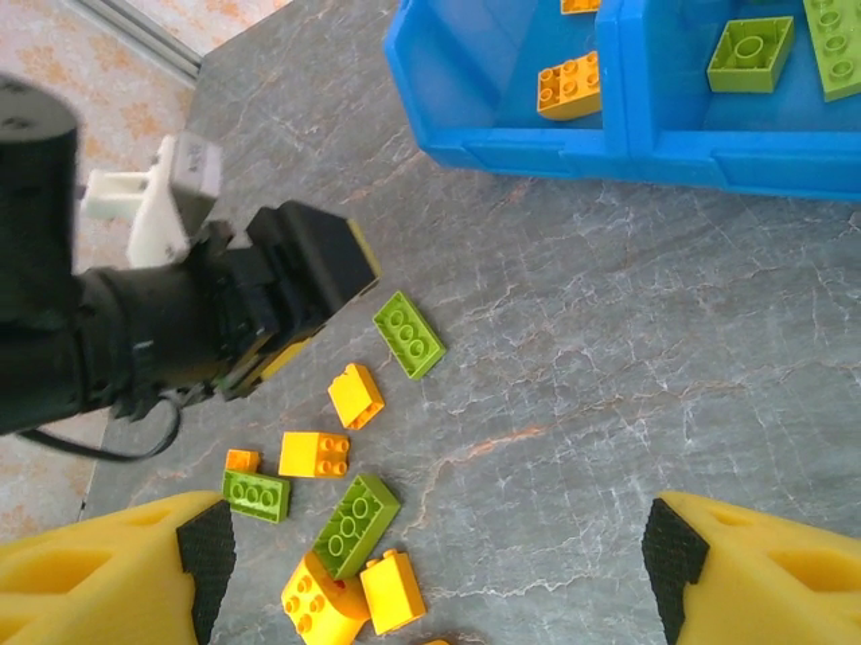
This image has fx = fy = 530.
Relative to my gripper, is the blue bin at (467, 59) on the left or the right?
Right.
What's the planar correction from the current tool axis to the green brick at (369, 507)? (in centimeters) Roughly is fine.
4 centimeters left, 19 centimeters down.
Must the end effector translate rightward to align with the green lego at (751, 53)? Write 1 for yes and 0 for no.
1
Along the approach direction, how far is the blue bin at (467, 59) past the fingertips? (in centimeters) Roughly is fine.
~34 centimeters.
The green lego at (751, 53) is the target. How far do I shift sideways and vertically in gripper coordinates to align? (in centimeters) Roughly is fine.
17 centimeters right, 8 centimeters up.
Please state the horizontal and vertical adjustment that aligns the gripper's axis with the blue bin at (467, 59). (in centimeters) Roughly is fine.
2 centimeters right, 8 centimeters up.
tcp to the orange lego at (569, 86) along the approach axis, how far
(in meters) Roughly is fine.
~0.31 meters.
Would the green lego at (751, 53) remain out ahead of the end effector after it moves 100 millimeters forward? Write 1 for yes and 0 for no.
1
